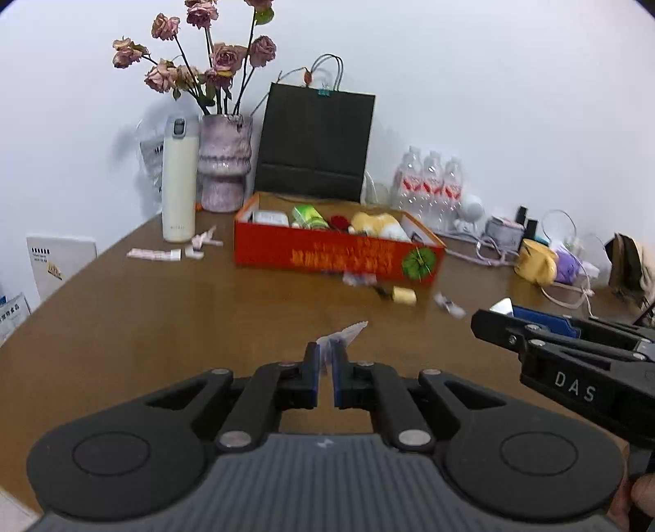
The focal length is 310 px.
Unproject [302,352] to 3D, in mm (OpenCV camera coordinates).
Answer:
(-23, 78, 300)

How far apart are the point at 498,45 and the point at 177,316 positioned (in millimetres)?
1056

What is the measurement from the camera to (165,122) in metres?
0.69

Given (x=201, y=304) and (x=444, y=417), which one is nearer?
(x=444, y=417)

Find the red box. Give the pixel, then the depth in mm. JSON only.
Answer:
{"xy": [336, 252], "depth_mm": 449}

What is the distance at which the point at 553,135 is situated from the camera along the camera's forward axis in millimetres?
734

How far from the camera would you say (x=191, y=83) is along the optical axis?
1.775 ft

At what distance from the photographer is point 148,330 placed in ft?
0.94

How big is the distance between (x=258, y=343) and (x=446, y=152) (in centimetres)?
75.0

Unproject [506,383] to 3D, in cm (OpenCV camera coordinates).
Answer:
(20.1, 12.2, 28.3)

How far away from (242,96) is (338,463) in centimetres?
83.2

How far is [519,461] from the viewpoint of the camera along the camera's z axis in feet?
0.14

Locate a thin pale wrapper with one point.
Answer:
(344, 332)

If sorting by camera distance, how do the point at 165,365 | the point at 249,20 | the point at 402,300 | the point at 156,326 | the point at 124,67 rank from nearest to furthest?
the point at 165,365 → the point at 156,326 → the point at 402,300 → the point at 124,67 → the point at 249,20

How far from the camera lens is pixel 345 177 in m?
0.69

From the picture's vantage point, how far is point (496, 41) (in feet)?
2.00

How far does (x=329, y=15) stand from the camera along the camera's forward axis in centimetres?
58.9

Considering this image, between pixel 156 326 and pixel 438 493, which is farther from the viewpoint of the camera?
pixel 156 326

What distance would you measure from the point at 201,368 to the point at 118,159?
2.657ft
